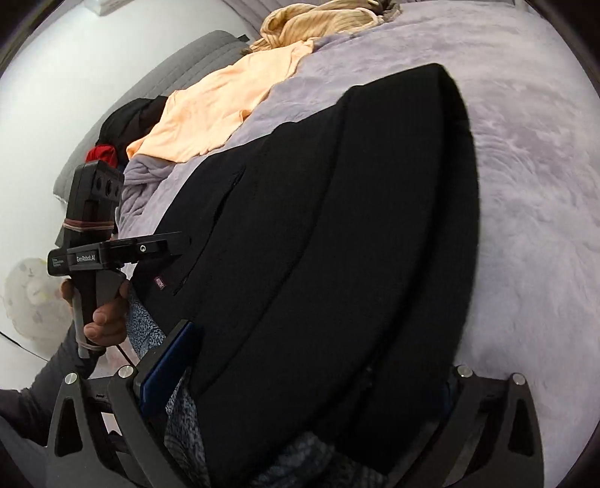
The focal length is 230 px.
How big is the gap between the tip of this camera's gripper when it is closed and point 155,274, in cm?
12.6

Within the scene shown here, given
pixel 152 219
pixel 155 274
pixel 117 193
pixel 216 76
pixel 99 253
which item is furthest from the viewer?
pixel 216 76

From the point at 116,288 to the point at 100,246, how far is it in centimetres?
9.0

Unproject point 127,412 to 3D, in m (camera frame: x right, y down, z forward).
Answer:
(-0.048, 0.045, 0.041)

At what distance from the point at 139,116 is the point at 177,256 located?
87.3 centimetres

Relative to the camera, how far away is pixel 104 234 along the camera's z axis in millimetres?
186

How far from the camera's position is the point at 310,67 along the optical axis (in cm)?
37.0

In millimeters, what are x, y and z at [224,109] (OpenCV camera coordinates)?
(-186, -393, 510)

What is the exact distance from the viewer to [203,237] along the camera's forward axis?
154mm

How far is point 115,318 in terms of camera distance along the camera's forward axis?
0.183 m

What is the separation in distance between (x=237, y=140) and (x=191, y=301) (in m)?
0.331

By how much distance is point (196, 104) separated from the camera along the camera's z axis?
528mm

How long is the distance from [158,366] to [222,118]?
2.015ft

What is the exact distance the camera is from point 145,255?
0.493 ft

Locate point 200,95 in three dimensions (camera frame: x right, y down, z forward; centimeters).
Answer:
(-27.7, -47.2, 52.2)

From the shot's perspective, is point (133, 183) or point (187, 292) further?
point (133, 183)

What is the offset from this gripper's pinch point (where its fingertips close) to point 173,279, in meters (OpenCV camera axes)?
(-0.089, -0.019, 0.022)

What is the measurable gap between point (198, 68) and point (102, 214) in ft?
4.977

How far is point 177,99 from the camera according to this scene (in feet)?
2.289

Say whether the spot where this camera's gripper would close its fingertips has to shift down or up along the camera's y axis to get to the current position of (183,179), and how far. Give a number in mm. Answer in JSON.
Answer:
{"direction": "up", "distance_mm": 209}

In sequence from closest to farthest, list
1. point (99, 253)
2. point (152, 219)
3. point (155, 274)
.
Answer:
1. point (99, 253)
2. point (155, 274)
3. point (152, 219)

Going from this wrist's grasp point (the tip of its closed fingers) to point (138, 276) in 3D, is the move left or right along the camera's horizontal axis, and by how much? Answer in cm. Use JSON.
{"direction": "left", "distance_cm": 14.9}

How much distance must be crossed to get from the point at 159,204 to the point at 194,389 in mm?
505

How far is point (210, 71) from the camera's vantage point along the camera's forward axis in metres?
1.083

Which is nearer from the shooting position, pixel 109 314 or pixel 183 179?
pixel 109 314

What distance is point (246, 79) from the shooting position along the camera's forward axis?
507 millimetres

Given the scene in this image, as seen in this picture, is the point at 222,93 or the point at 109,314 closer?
the point at 109,314
